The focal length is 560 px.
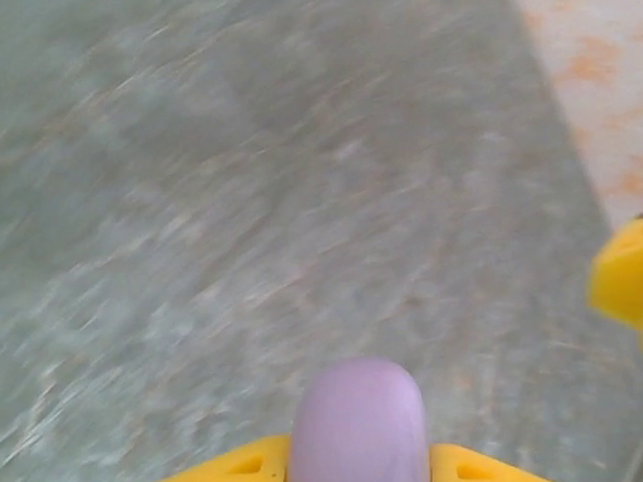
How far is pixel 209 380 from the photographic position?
0.242m

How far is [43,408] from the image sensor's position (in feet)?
0.654

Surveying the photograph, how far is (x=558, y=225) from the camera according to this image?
508 millimetres

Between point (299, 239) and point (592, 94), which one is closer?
point (299, 239)

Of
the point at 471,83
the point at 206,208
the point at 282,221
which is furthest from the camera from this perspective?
the point at 471,83

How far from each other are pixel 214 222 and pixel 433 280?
16.0cm

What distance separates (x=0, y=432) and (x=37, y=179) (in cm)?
9.4

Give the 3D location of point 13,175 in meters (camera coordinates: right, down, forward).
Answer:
(-0.116, -0.024, 0.217)

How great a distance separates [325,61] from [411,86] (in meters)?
0.086

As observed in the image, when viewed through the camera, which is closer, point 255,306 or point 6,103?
point 6,103

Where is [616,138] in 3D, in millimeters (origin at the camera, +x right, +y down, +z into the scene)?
(332, -115, 613)

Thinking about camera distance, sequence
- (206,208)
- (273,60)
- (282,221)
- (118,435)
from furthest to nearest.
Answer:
1. (273,60)
2. (282,221)
3. (206,208)
4. (118,435)

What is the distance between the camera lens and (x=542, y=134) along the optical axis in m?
0.544

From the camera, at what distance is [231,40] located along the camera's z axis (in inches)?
12.20

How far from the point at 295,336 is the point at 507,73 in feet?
1.233

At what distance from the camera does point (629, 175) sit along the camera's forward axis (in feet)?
2.012

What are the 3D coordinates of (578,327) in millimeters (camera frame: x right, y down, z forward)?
(226, 76, 476)

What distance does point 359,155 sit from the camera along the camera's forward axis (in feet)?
1.152

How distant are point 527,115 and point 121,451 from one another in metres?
0.464

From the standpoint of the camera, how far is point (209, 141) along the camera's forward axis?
28.0cm

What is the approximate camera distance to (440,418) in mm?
329

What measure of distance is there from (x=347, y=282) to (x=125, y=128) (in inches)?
5.41

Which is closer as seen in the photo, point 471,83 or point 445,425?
point 445,425
